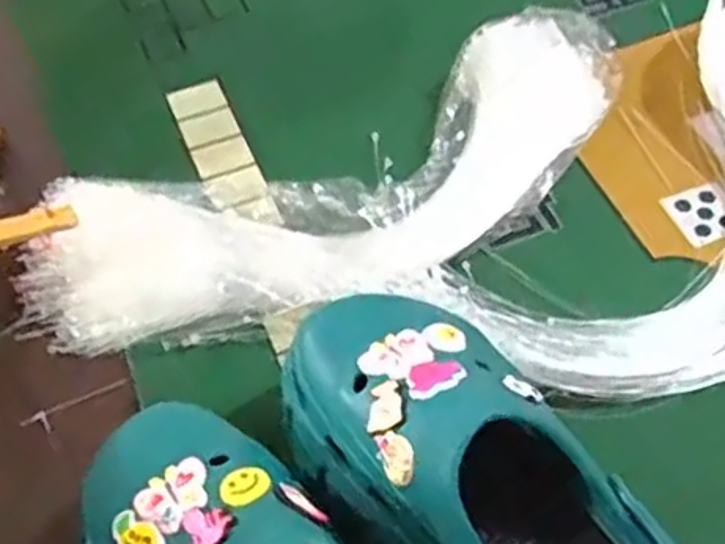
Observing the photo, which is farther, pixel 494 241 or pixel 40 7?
pixel 40 7

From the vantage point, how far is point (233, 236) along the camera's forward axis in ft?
1.876

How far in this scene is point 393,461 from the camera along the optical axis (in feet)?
1.283

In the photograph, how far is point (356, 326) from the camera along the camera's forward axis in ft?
1.523

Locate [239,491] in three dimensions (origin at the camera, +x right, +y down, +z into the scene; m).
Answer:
(-0.053, 0.095, 0.392)

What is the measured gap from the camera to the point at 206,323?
555 mm

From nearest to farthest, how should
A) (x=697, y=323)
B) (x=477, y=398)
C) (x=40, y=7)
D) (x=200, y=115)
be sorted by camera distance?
(x=477, y=398) < (x=697, y=323) < (x=200, y=115) < (x=40, y=7)

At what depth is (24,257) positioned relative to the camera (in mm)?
574

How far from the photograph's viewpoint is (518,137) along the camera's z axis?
1.990 feet

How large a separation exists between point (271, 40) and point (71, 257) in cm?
28.9

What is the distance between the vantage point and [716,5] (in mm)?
630

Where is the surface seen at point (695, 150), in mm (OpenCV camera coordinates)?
(230, -83, 632)

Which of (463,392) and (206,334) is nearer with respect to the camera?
(463,392)

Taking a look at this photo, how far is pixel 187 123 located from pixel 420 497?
1.256 ft

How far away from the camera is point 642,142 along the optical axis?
63.7 cm

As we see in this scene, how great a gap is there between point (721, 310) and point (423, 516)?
26.1 centimetres

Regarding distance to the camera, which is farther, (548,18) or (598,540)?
(548,18)

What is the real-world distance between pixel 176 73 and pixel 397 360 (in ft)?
1.242

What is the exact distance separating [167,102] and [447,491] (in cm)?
42.1

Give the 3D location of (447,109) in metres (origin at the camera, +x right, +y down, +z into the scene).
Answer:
(0.059, -0.109, 0.637)

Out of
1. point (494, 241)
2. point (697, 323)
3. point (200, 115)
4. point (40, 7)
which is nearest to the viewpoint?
point (697, 323)

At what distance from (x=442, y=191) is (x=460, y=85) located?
0.299ft

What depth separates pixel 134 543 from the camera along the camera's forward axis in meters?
0.399
